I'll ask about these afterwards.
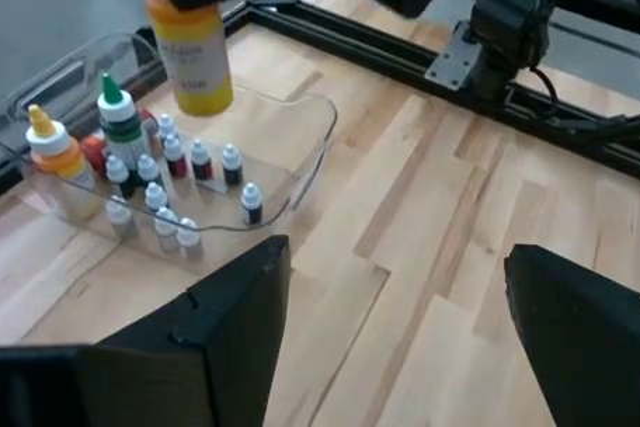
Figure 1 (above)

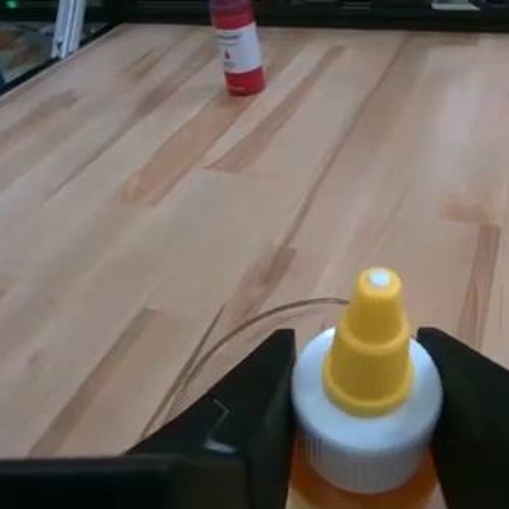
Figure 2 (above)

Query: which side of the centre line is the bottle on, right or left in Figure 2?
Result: Right
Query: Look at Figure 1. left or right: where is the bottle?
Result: Left
